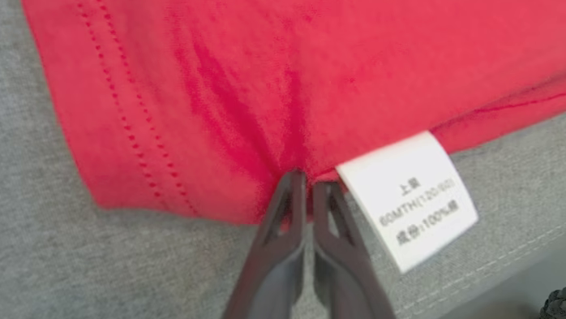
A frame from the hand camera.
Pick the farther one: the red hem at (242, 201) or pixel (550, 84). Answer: pixel (550, 84)
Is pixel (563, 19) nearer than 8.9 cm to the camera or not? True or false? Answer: false
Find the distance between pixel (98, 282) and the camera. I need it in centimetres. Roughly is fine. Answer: 10 cm
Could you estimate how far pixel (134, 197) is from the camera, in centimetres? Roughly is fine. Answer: 10 cm
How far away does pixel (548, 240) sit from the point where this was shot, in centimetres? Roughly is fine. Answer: 17 cm
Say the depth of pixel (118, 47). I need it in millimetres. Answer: 101 mm
